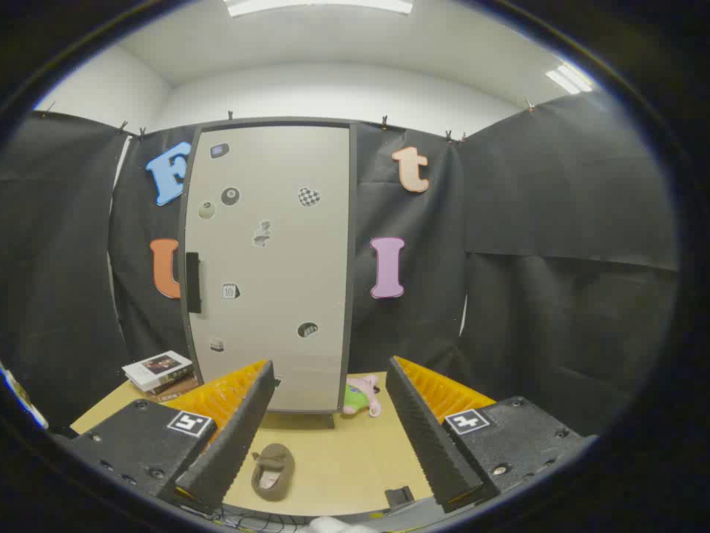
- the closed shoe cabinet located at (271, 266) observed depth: 0.471 meters
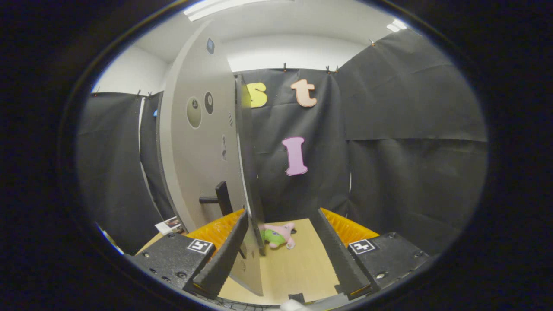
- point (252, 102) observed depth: 1.001 meters
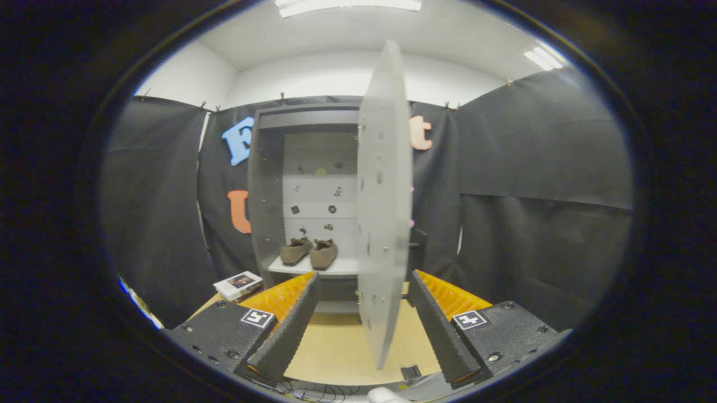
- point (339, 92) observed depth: 1.039 meters
